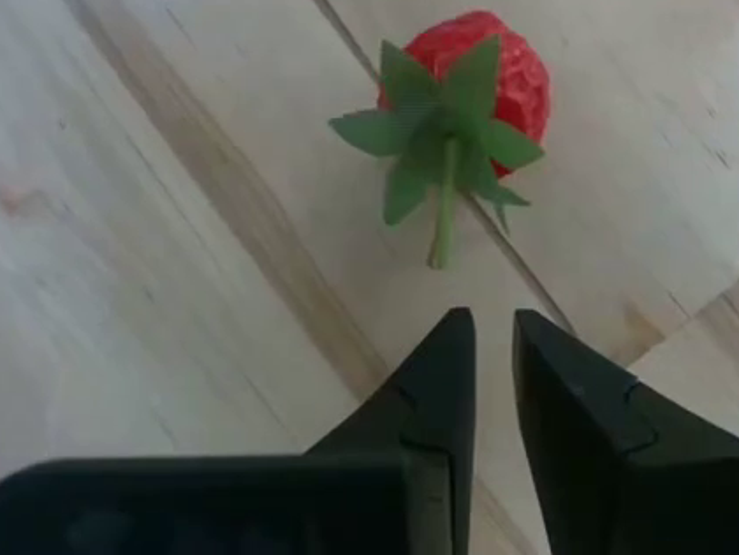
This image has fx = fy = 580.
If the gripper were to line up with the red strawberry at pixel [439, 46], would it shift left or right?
Left

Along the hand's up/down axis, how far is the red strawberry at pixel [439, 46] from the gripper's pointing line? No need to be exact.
Up 5 cm

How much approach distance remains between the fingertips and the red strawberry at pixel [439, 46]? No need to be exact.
1 cm

